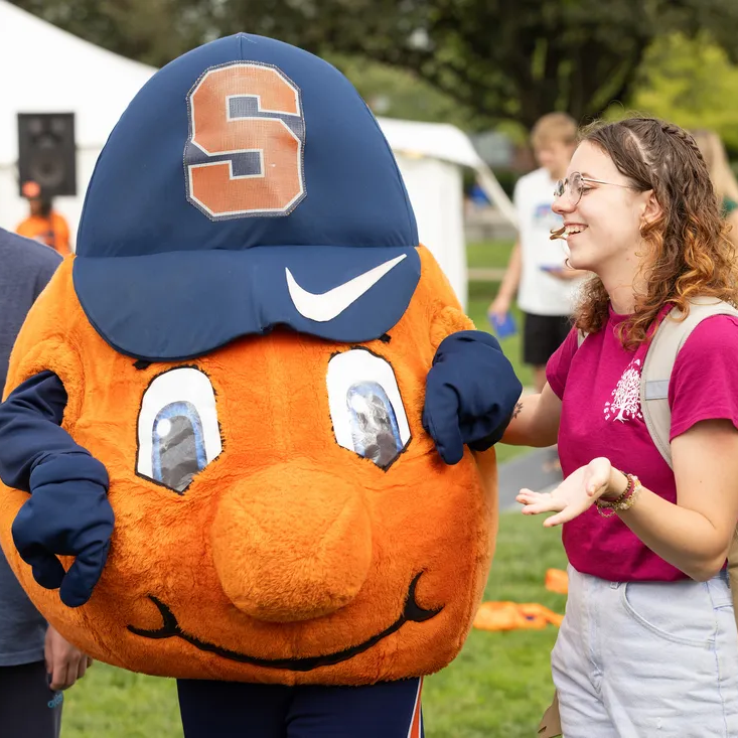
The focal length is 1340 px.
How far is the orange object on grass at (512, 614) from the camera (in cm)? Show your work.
Opposite edges: (475, 617), (562, 617)
True span ~ 37.0 cm
Span in pixels = 562 - 475 = 87 px
Depth = focal length * true span / span in pixels = 1340 * 37.0 / 87 = 569.9 cm
